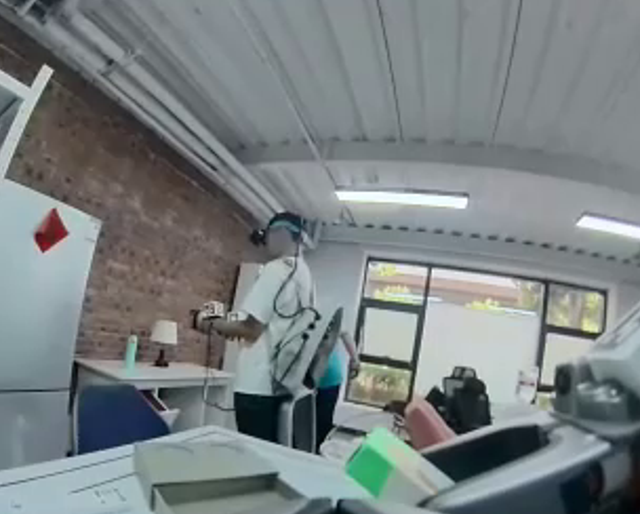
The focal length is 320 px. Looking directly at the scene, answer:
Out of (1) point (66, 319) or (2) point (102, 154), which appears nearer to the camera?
(1) point (66, 319)

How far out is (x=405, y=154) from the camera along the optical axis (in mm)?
2713

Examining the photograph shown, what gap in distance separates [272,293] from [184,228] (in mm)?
1902

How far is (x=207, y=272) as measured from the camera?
3229mm

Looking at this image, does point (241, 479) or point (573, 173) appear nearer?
point (241, 479)

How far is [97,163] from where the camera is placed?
2044mm

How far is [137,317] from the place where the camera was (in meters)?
2.401

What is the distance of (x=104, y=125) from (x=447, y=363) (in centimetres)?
466.0

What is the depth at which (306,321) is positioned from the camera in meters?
1.403

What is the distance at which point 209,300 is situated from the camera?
3.257 m

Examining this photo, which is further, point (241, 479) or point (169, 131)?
point (169, 131)

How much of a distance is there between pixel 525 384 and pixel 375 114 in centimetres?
352.7

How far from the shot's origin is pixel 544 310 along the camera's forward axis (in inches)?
155.92

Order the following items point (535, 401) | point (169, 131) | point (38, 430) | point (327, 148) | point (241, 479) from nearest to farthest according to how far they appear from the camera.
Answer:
point (241, 479)
point (38, 430)
point (169, 131)
point (327, 148)
point (535, 401)

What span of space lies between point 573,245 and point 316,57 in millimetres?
3899

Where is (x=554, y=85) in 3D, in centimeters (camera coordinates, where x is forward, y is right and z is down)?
(178.5, 149.0, -121.4)

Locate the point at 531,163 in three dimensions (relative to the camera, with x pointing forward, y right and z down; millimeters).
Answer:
(2388, 1706, -850)

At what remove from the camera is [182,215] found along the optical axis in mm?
2878

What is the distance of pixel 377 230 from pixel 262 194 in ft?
6.386

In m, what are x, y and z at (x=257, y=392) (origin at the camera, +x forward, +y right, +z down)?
(1.271, -0.276, 0.579)

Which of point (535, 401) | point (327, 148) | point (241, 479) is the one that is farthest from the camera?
point (535, 401)

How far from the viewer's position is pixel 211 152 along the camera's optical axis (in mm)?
2761

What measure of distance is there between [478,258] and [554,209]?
138.4cm
